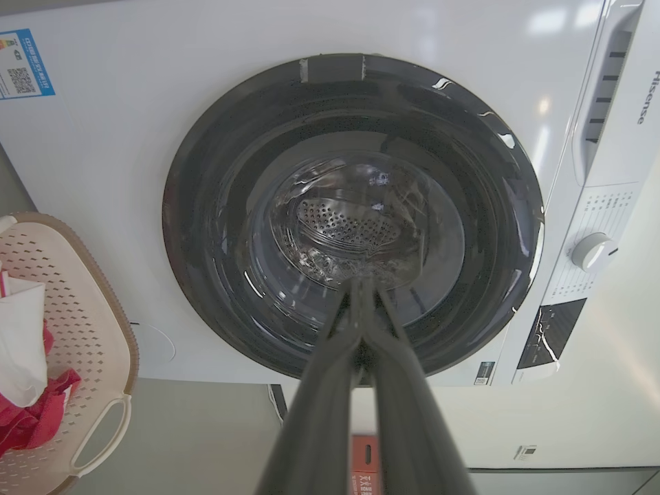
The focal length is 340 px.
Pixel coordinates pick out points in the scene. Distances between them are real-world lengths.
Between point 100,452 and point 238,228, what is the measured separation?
0.33 metres

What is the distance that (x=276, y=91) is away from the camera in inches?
12.70

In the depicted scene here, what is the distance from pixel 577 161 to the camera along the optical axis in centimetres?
33.8

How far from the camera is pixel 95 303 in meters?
0.46

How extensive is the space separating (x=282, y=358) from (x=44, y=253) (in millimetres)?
332

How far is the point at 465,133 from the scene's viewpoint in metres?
0.33

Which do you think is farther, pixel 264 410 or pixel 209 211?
pixel 264 410

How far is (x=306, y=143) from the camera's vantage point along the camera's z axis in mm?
371

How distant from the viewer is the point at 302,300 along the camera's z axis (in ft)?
1.71

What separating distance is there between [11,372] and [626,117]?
27.30 inches

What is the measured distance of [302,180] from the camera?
41.8cm

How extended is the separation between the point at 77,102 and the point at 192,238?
193mm

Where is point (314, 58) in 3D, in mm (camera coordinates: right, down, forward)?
(-15, -177, 305)

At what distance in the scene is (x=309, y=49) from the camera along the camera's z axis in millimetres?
315

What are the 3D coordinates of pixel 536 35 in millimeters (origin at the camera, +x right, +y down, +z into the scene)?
(191, -198, 278)

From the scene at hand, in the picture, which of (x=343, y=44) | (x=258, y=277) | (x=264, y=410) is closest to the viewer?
(x=343, y=44)

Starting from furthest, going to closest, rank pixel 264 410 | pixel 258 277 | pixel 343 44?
pixel 264 410 > pixel 258 277 > pixel 343 44

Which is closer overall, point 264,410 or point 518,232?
point 518,232

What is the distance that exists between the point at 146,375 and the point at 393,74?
2.301ft

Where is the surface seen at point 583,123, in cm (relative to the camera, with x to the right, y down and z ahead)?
(26.5, -13.1, 31.5)

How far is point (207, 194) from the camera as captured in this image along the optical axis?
1.319ft

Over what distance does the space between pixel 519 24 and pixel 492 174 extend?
14.3 cm

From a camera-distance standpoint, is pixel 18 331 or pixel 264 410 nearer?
pixel 18 331
